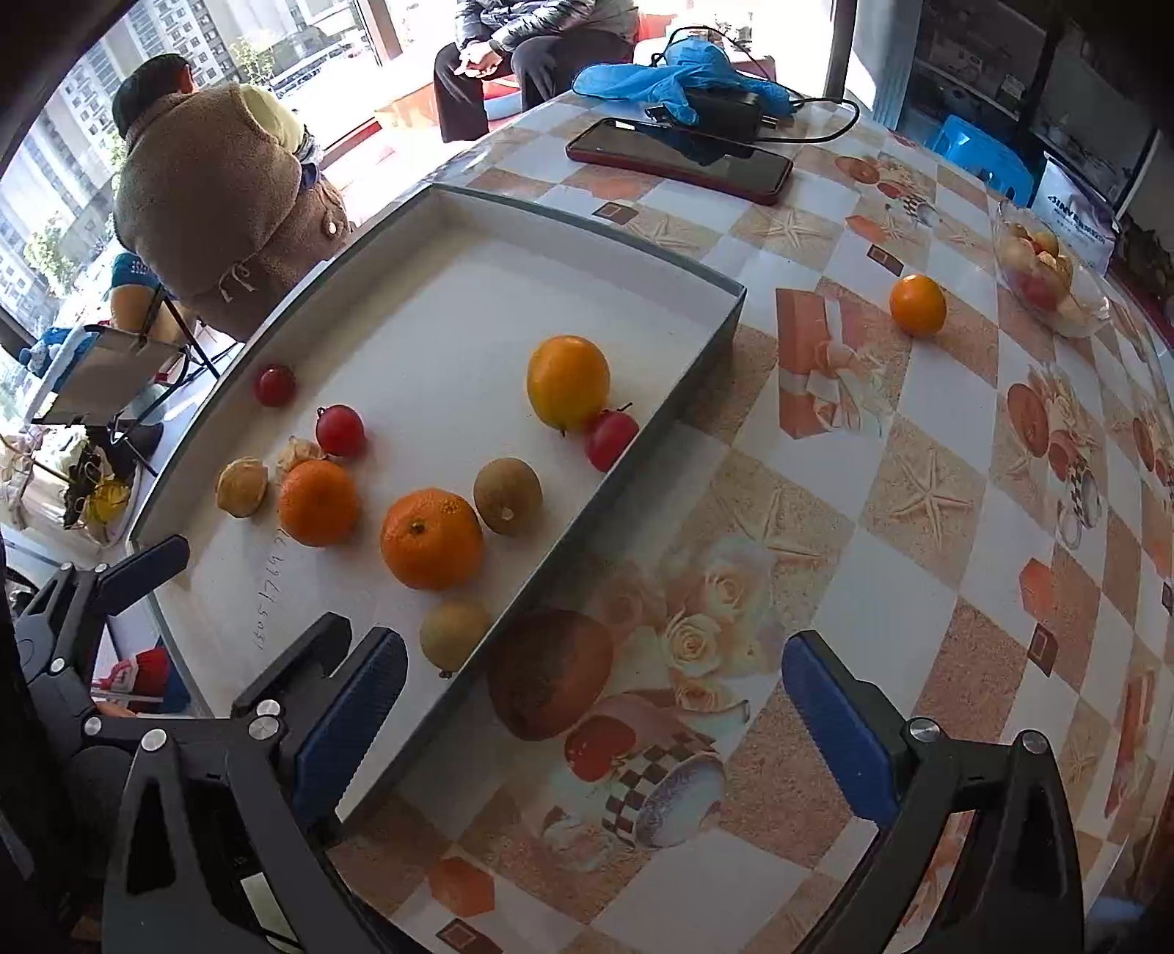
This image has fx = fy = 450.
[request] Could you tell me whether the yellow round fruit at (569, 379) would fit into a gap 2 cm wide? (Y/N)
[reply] N
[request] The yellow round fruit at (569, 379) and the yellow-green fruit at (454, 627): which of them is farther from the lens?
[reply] My answer is the yellow round fruit.
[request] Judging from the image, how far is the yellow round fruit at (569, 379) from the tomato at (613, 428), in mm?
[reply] Around 25 mm, point to point.
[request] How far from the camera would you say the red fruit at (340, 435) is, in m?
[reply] Around 0.177 m.
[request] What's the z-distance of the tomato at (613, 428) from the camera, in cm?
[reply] Estimated at 16.5 cm.
